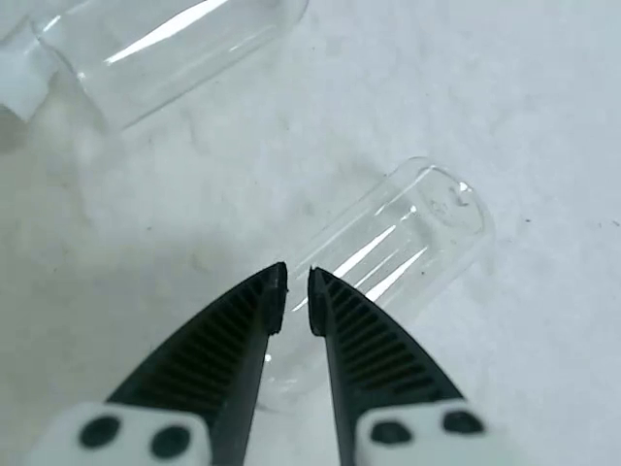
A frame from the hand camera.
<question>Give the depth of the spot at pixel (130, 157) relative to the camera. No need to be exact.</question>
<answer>Somewhere near 17 cm.</answer>
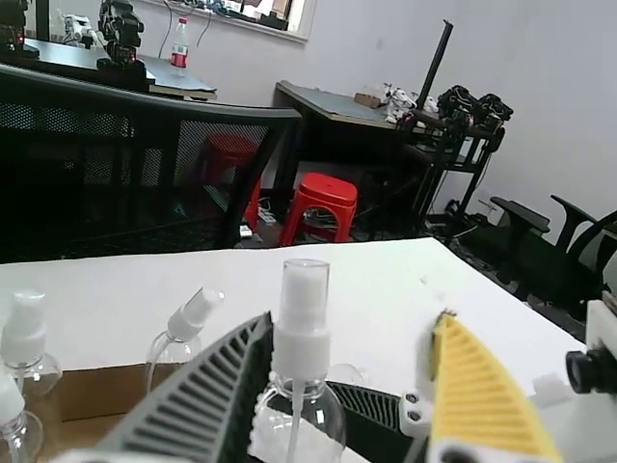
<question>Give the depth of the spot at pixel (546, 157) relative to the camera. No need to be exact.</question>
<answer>Somewhere near 243 cm.</answer>
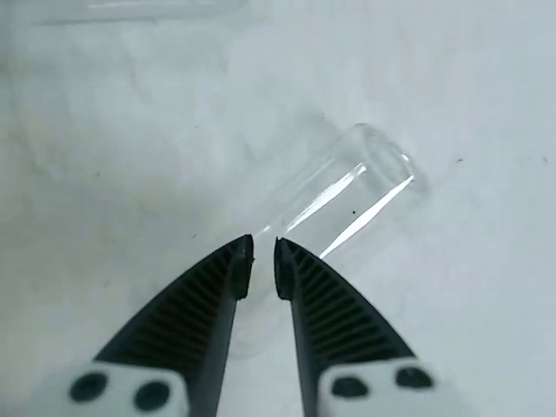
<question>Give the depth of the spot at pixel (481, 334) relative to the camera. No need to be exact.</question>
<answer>Somewhere near 21 cm.</answer>
